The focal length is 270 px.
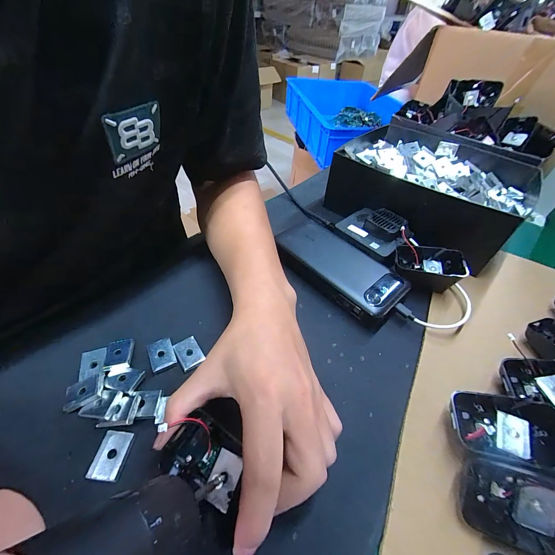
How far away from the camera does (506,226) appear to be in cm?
29.7

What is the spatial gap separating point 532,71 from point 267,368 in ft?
2.253

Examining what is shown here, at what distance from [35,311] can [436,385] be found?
1.174ft

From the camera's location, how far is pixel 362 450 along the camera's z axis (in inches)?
7.94

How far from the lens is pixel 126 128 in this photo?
17.9cm

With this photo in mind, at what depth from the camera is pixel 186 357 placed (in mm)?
239

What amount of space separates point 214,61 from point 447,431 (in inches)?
13.34

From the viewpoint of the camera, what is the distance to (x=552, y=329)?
0.279 meters

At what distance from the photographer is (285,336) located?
199 millimetres

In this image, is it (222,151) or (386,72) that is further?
(386,72)

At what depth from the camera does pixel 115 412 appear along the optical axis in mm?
200

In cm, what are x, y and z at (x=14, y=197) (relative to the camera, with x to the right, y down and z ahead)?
(-15.9, -4.8, 16.3)

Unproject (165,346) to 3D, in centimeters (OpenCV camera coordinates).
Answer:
(-10.1, 6.2, 24.2)

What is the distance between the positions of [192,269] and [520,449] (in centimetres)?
32.3

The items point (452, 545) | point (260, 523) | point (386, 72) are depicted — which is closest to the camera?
point (260, 523)

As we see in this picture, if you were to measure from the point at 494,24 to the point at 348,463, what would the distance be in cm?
82.2

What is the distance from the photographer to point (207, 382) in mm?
186

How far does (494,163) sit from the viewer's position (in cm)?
41.2

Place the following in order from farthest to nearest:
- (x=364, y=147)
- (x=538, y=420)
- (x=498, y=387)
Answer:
1. (x=364, y=147)
2. (x=498, y=387)
3. (x=538, y=420)

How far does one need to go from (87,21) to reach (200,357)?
23.2 centimetres

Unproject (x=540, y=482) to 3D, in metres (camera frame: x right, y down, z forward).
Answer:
(0.163, 0.127, 0.166)

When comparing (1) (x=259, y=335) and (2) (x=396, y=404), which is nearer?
(1) (x=259, y=335)

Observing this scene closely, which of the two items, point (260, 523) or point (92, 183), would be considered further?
point (92, 183)
